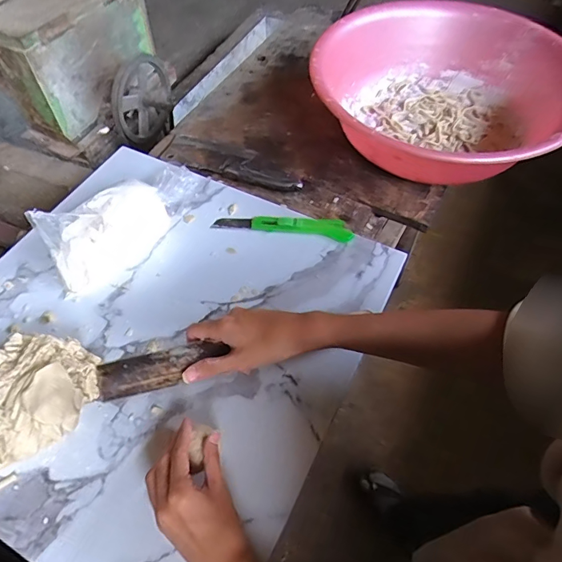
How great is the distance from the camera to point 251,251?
0.594 metres

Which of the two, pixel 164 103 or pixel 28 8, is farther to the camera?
pixel 164 103

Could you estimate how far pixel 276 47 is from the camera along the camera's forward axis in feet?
2.921

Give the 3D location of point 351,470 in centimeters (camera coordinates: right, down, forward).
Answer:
(19.1, 51.3, 117.8)

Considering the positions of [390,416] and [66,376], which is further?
[390,416]

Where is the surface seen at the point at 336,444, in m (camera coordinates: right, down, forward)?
(0.165, 0.482, 1.285)

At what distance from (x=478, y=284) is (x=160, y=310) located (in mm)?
1434

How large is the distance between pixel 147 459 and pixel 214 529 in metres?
0.114

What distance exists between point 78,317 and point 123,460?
19.1 centimetres

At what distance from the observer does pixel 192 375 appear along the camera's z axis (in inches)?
15.70

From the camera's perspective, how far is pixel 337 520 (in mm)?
1138

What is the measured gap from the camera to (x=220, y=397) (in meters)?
0.485

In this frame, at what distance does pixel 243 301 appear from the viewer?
1.806 ft

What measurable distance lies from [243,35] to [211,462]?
2.176 m

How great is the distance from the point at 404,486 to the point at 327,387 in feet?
2.741

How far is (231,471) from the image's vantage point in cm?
44.5

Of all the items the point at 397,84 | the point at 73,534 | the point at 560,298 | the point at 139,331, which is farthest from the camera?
the point at 560,298

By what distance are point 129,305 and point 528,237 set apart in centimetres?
166.4

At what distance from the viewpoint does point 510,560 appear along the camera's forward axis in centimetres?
39.0

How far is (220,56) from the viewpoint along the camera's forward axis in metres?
2.030

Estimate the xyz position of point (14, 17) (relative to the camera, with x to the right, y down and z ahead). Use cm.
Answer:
(-52.3, -51.6, 83.9)

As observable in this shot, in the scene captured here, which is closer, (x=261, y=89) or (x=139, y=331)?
(x=139, y=331)

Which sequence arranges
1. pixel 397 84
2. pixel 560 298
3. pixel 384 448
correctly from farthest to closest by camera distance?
pixel 560 298
pixel 384 448
pixel 397 84
